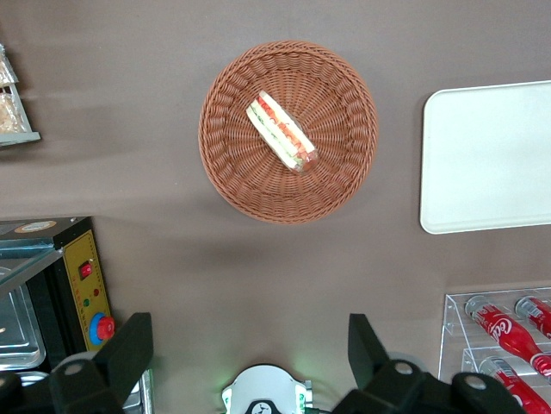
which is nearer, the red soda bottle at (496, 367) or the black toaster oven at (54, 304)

the black toaster oven

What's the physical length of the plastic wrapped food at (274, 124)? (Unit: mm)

roughly 154 mm

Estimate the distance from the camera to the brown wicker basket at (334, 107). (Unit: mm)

roughly 571 mm

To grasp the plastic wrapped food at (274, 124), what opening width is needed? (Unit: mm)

roughly 50 mm

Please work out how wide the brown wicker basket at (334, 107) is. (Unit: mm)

roughly 288 mm

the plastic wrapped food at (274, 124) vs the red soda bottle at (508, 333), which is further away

the red soda bottle

